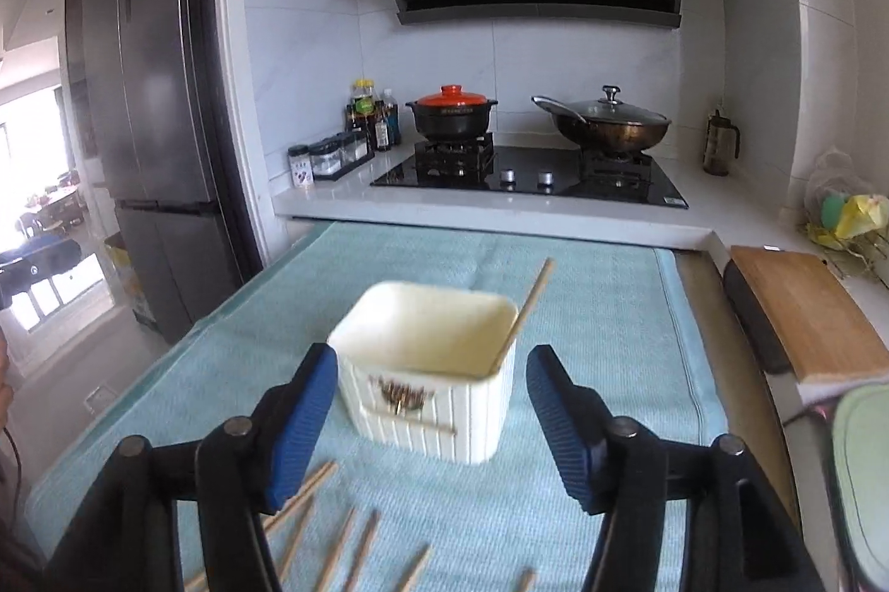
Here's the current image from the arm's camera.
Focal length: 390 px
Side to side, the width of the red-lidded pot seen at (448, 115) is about 204 mm.
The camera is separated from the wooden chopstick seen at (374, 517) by 294 mm.
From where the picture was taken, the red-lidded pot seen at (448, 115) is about 955 mm away.
